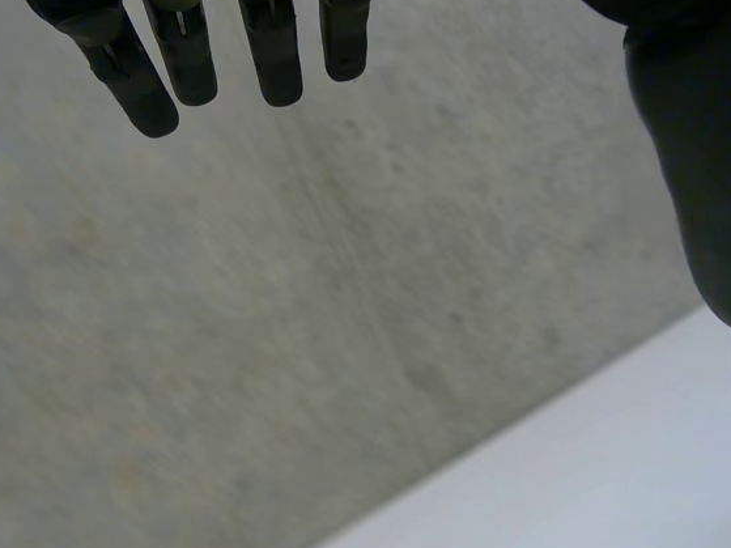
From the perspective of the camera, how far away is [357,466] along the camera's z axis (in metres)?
0.585

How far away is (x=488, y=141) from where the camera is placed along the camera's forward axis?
68.3 cm

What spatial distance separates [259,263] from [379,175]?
18.4cm

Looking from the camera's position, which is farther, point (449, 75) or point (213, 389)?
point (449, 75)

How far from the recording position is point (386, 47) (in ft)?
2.151

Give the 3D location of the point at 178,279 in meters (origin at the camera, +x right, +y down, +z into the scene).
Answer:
(-0.202, 0.006, 0.552)

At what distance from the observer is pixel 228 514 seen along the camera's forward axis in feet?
1.772

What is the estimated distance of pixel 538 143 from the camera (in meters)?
0.705

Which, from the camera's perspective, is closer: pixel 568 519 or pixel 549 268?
pixel 568 519

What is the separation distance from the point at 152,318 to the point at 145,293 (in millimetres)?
27

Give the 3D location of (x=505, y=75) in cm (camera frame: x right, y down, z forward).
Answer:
(19.3, -27.4, 70.3)

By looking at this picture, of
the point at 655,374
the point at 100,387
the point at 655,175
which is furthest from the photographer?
the point at 655,175

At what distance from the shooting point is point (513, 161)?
0.690 m

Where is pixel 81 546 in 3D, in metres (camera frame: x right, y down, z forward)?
(-0.278, 0.267, 0.499)

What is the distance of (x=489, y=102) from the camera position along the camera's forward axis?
691 mm

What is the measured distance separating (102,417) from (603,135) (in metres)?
0.737

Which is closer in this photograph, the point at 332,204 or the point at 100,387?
the point at 100,387

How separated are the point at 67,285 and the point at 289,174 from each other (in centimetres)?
26.5

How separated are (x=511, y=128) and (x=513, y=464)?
16.91 inches

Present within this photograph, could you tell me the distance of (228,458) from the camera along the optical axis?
0.546 metres

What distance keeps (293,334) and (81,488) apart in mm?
259

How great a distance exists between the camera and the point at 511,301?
666 mm

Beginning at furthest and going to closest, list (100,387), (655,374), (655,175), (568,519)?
1. (655,175)
2. (655,374)
3. (100,387)
4. (568,519)
